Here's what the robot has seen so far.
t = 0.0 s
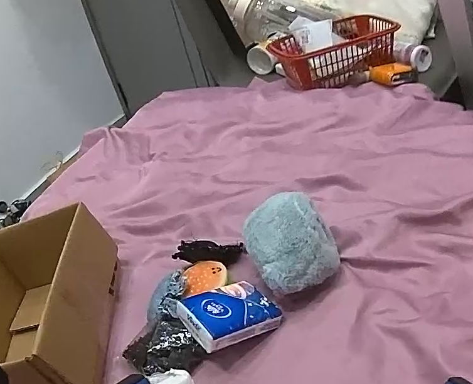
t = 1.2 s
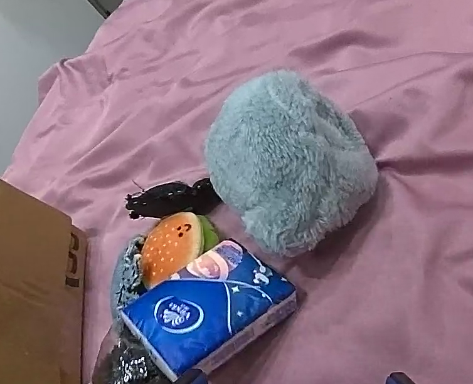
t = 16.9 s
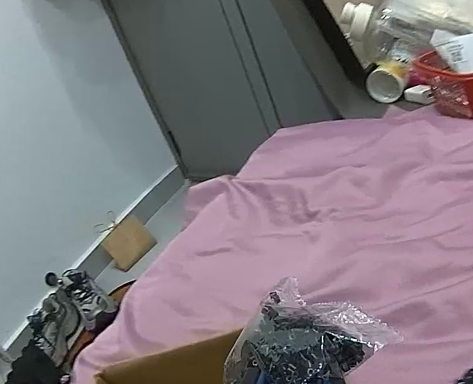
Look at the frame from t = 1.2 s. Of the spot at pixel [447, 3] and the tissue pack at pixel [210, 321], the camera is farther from the spot at pixel [447, 3].
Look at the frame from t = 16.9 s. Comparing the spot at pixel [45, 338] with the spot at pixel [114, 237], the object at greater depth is the spot at pixel [114, 237].
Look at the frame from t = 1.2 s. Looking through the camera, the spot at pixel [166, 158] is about 0.37 m away.
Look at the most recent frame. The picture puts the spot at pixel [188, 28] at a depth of 1.36 m.
